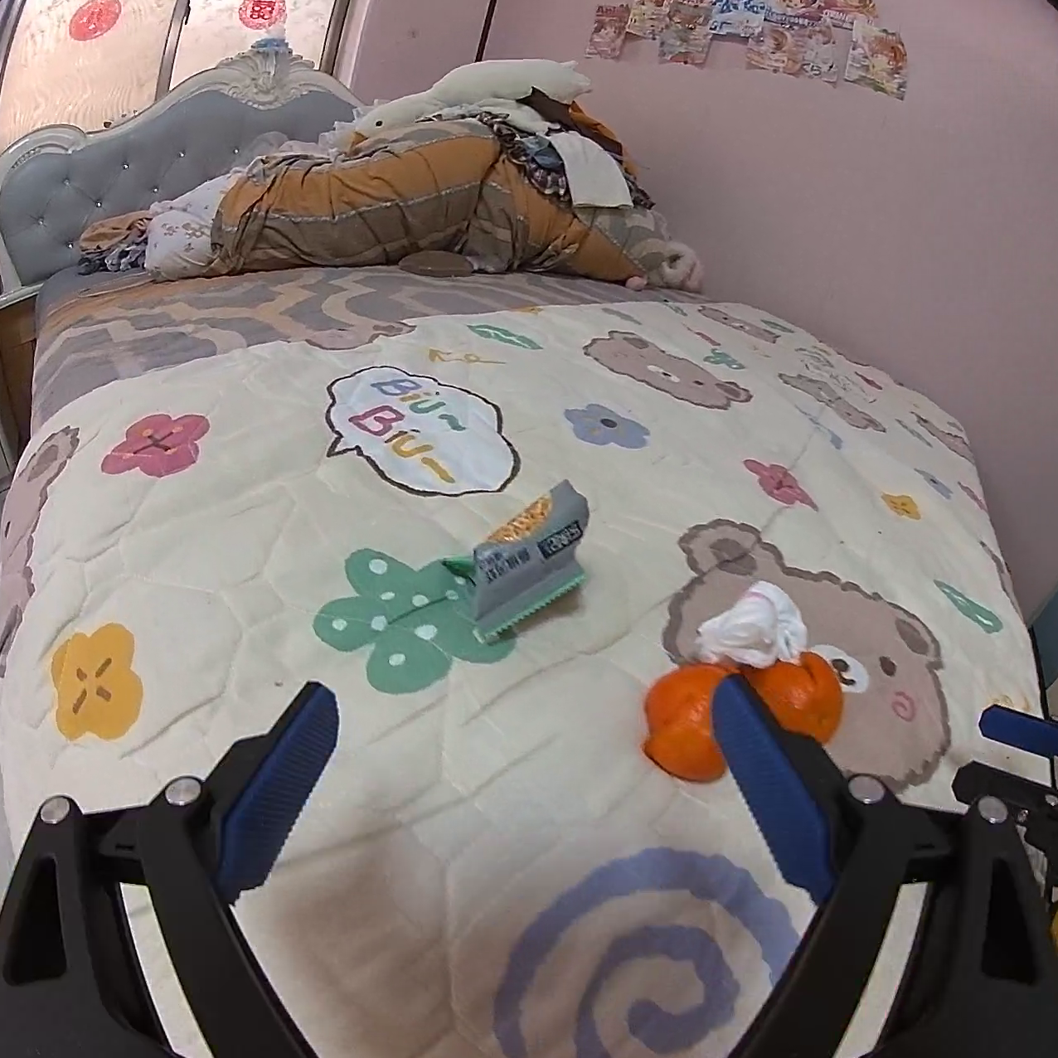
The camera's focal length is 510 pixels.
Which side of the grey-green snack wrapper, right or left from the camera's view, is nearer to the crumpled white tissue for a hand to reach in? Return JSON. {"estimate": "right"}
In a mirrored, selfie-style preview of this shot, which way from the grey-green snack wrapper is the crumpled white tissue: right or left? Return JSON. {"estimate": "left"}
